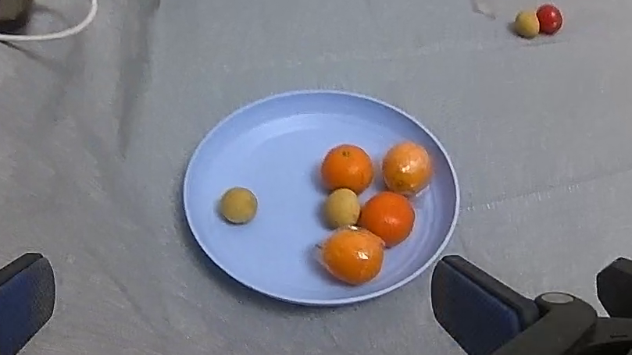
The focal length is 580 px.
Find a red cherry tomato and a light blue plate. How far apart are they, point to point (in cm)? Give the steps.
Red cherry tomato: at (551, 19), depth ≈ 54.0 cm
Light blue plate: at (269, 149), depth ≈ 45.8 cm
Offset across the image ≈ 32.5 cm
Depth offset = 54.0 - 45.8 = 8.2 cm
Total distance = sqrt(offset across the image^2 + depth offset^2) = sqrt(32.5^2 + 8.2^2) = 33.5 cm
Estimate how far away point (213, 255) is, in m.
0.371
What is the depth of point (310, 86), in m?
0.528
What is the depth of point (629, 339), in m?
0.077
